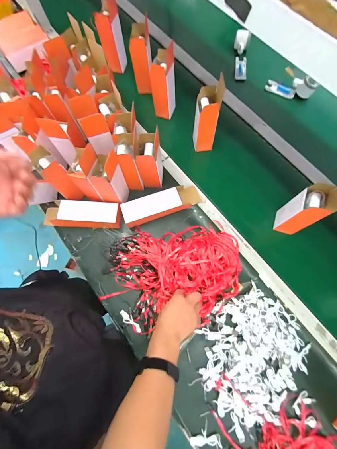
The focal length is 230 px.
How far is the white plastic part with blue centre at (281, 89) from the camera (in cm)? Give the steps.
Edges: (265, 84), (294, 95)
Real size ≈ 11.4 cm
Apparent size = sqrt((294 - 265)^2 + (95 - 84)^2) = 31 px
Depth = focal length * real size / apparent size = 230 * 11.4 / 31 = 84.6 cm
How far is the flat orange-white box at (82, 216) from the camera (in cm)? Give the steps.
Edges: (45, 212), (120, 216)
Real size ≈ 23.4 cm
Apparent size = sqrt((120 - 45)^2 + (216 - 212)^2) = 75 px
Depth = focal length * real size / apparent size = 230 * 23.4 / 75 = 71.8 cm
